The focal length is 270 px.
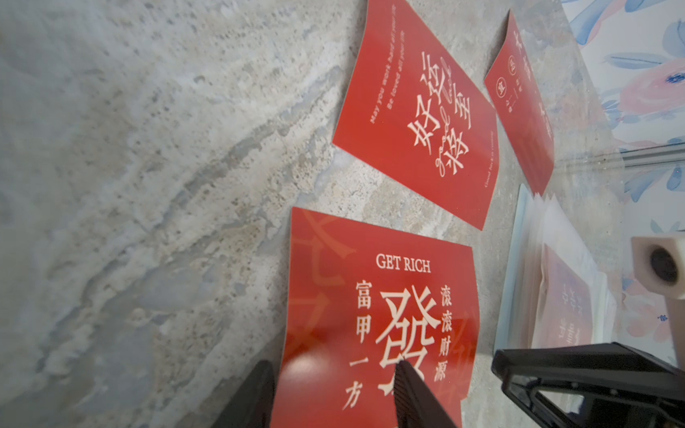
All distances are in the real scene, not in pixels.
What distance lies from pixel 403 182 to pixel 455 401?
0.439 ft

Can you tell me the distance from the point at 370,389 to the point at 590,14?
54.0 cm

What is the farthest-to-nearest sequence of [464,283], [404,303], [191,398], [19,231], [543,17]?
1. [543,17]
2. [464,283]
3. [404,303]
4. [191,398]
5. [19,231]

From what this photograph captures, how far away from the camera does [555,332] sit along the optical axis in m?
0.240

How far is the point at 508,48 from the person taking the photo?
0.222 meters

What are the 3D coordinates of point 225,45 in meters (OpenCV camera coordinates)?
(-0.039, -0.052, 0.090)

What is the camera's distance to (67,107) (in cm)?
6.6

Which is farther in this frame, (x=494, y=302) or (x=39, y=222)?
(x=494, y=302)

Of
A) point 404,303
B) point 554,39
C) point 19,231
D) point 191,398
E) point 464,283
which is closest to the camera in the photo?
point 19,231

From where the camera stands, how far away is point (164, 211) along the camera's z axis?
78 millimetres

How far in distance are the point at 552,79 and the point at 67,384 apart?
1.410 feet

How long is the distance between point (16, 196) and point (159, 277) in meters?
0.035

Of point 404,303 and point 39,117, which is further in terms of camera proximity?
point 404,303

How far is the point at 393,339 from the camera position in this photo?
0.414 ft

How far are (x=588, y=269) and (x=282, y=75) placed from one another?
15.26 inches

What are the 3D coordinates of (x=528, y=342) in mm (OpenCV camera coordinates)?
(147, 96, 218)

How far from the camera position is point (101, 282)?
0.225 feet

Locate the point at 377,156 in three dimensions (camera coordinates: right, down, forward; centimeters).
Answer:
(1.6, -2.6, 13.2)

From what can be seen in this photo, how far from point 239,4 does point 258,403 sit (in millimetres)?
119

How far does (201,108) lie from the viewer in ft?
0.278

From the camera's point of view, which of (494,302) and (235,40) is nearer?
(235,40)

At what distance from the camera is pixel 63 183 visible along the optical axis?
0.065 meters

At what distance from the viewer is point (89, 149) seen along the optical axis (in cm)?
6.8
